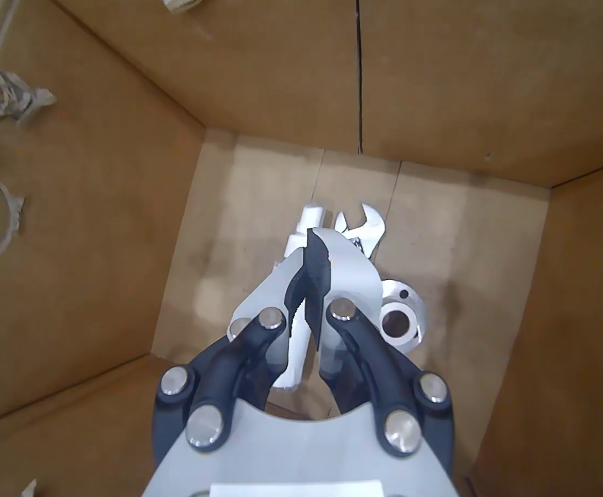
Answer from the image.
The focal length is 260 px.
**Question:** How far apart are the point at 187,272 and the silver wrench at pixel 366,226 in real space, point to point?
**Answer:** 6.5 in

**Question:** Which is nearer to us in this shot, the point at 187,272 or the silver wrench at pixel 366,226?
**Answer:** the silver wrench at pixel 366,226

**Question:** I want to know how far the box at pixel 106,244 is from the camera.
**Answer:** 7.1 in

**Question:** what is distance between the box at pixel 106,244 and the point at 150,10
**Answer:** 5.6 in

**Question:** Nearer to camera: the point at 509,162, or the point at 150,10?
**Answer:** the point at 150,10

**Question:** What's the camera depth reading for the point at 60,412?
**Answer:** 5.9 in

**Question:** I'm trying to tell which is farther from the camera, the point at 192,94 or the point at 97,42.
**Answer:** the point at 192,94

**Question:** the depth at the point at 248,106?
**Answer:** 7.1 in

